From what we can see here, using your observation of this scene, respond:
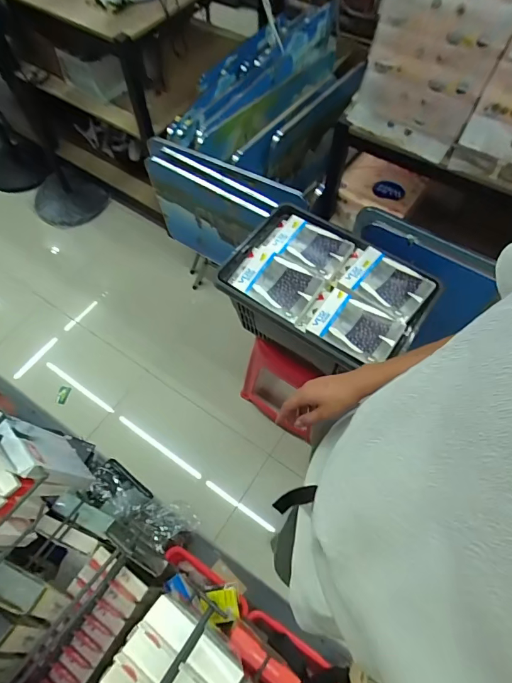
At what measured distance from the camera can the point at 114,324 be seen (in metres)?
1.896

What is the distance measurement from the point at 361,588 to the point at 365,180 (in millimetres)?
1218

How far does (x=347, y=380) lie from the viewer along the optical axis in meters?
0.597

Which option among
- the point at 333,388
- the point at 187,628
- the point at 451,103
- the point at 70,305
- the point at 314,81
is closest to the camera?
the point at 187,628

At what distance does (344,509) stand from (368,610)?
0.112 metres

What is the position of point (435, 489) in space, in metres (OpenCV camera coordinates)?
(0.150, 0.124, 0.331)

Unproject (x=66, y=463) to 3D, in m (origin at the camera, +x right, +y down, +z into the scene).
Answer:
(-0.334, 0.215, 0.698)

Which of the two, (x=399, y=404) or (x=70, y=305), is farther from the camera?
(x=70, y=305)

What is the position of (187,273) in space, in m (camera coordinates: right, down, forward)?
(-0.336, -0.333, 1.951)

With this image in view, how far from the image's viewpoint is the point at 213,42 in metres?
1.785

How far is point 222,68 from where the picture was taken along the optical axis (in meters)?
1.527

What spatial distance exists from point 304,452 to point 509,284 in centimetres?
117.1

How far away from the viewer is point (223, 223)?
135.8 centimetres

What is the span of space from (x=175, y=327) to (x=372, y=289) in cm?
115.5

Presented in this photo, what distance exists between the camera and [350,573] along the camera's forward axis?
1.236 ft

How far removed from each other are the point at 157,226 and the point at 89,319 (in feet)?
1.981

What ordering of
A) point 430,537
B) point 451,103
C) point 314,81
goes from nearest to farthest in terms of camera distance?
point 430,537 < point 451,103 < point 314,81

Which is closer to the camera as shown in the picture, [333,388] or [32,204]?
[333,388]

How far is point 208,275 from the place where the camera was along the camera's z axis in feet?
6.314

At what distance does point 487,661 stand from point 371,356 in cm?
66.4

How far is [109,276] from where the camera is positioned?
1.949 meters

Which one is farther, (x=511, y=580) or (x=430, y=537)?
(x=430, y=537)

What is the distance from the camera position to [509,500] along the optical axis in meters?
0.244
